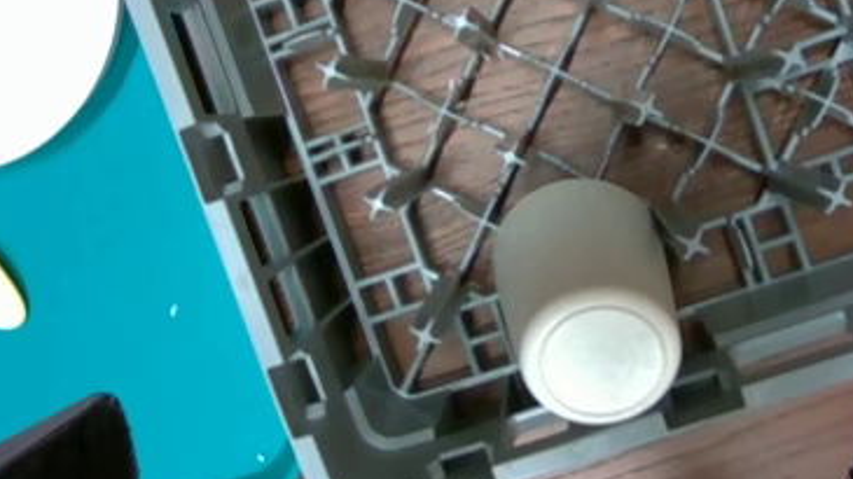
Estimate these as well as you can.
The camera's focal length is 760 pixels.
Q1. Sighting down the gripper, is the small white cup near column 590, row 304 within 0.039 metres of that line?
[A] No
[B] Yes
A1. [A]

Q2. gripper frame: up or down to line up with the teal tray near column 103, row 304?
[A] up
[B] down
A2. [B]

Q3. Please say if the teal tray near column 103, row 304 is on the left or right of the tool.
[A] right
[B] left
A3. [B]

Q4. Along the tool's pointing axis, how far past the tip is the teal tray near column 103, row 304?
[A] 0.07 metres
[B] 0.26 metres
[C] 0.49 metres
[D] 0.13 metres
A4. [B]

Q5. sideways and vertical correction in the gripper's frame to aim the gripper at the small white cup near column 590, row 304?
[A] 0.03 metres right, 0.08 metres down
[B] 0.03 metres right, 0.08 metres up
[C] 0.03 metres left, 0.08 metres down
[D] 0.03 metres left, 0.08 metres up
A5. [A]

